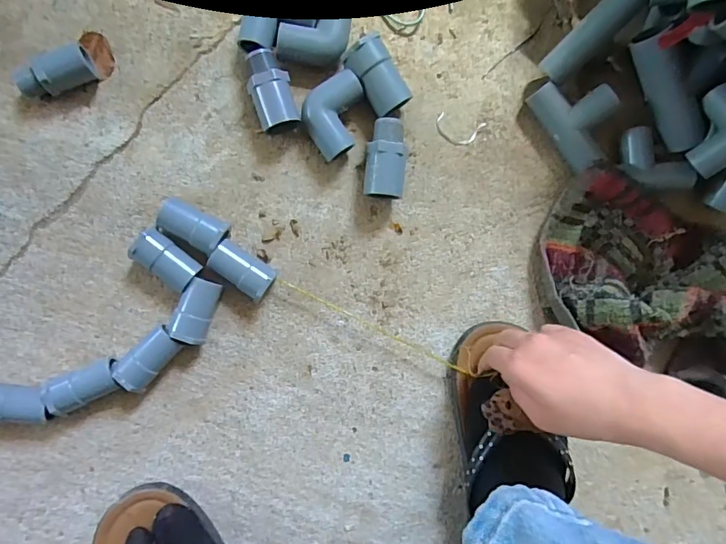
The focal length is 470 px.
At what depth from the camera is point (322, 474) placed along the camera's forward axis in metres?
0.419

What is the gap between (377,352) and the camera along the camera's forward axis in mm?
422

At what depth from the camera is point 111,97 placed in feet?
1.283

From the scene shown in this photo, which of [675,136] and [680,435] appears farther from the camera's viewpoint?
[675,136]

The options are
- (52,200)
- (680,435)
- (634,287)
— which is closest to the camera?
(680,435)

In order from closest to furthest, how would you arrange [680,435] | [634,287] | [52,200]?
[680,435]
[52,200]
[634,287]

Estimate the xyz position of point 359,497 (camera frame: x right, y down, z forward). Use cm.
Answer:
(-0.3, 20.6, 42.6)

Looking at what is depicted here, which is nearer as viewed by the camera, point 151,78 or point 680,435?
point 680,435

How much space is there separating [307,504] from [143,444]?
151 millimetres

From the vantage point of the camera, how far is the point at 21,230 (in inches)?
15.06

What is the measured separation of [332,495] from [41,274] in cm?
31.1

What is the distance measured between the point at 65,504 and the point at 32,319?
6.25 inches

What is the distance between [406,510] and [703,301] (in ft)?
1.039

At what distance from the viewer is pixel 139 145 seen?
1.289 ft

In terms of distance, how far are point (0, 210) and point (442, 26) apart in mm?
407

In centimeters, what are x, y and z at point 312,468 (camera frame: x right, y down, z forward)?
(-4.5, 17.5, 41.8)

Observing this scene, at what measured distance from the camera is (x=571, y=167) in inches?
17.02

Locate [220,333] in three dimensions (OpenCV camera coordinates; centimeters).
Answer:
(-12.2, 5.3, 40.3)

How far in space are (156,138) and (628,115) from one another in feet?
1.373

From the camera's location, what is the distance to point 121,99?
39.2 cm

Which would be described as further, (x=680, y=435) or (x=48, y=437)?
(x=48, y=437)

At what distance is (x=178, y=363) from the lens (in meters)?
0.400

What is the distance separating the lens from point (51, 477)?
0.390 m
